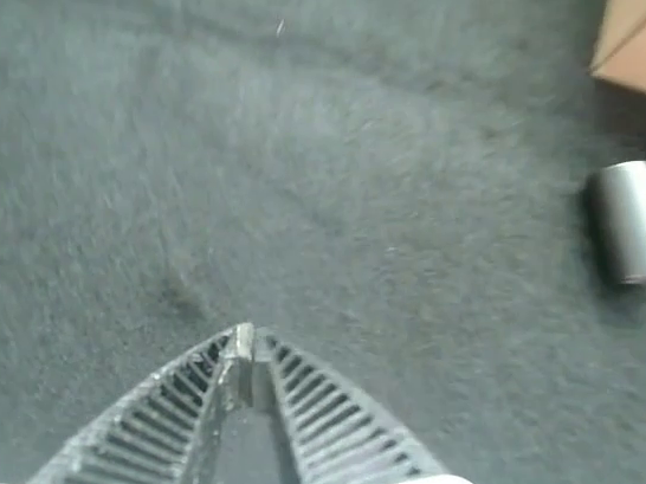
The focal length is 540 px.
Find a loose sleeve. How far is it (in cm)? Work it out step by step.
Pixel: (634, 221)
Edge pixels: (614, 164), (643, 281)
Apparent size = sqrt((643 - 614)^2 + (281 - 164)^2) = 121 px
True size ≈ 3.5 cm
Distance = focal length * true size / apparent size = 540 * 3.5 / 121 = 15.6 cm
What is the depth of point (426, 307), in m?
0.156
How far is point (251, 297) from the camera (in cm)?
15.3
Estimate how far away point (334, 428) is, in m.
0.093
